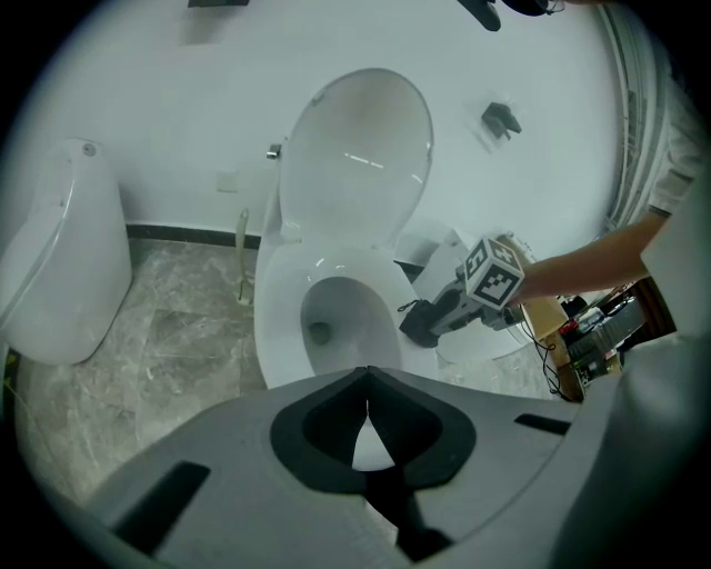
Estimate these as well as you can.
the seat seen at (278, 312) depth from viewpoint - 25.5 cm
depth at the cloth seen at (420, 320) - 31.5 cm
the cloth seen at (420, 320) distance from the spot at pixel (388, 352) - 12.0 cm
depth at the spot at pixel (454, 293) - 29.5 cm
